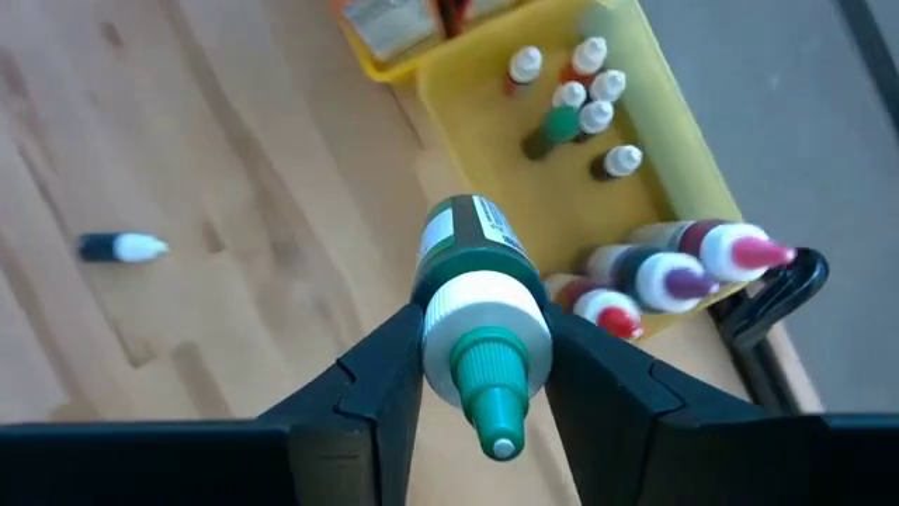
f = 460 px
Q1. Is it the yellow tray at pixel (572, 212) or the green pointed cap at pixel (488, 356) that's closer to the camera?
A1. the green pointed cap

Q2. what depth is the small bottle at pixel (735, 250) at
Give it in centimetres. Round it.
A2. 21 cm

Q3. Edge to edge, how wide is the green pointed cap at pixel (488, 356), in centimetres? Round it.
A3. 1 cm

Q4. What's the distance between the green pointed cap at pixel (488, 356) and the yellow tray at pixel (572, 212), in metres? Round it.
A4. 0.24 m

